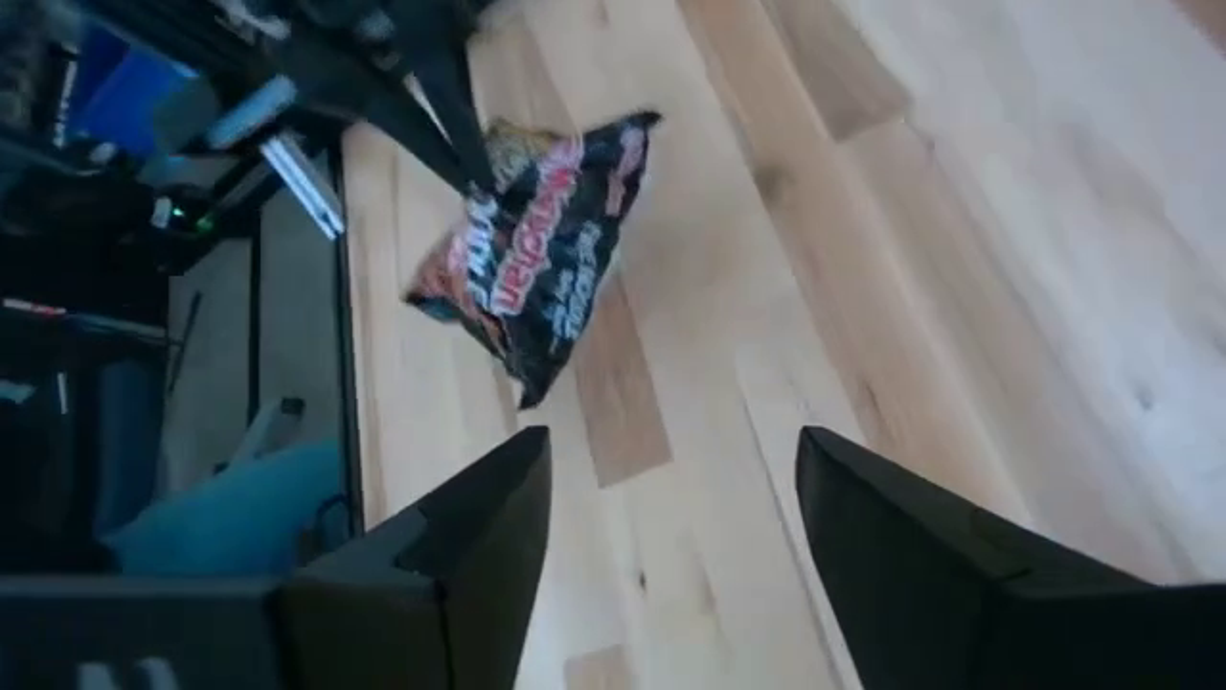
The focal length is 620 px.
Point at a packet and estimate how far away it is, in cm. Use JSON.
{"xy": [539, 252], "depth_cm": 26.2}
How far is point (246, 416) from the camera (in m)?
2.014
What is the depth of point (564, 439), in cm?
34.6
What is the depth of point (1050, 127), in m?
0.255
